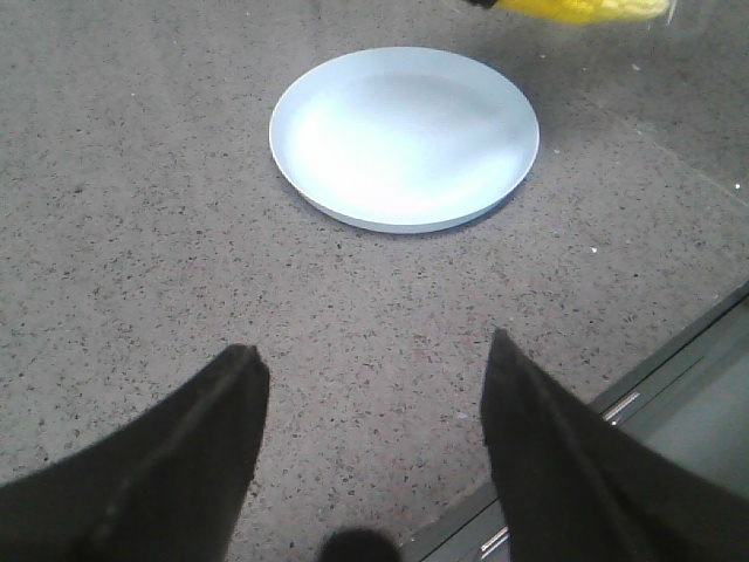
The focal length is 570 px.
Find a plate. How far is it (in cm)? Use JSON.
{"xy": [399, 139], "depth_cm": 40.5}
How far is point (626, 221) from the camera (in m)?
0.359
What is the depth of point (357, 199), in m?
0.369
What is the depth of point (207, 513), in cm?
9.0
